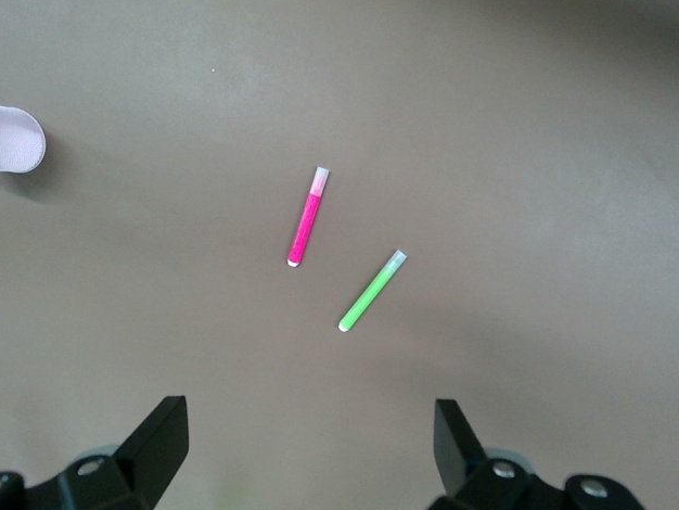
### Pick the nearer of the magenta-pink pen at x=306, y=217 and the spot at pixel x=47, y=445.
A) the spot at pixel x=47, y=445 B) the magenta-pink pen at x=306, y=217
B

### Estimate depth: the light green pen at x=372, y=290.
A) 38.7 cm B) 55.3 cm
B

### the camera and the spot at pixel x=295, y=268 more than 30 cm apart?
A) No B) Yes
B

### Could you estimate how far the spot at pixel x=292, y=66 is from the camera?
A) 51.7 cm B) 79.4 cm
A

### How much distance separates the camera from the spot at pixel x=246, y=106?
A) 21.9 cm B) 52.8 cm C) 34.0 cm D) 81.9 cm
B

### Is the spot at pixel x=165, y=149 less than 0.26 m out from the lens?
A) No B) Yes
A

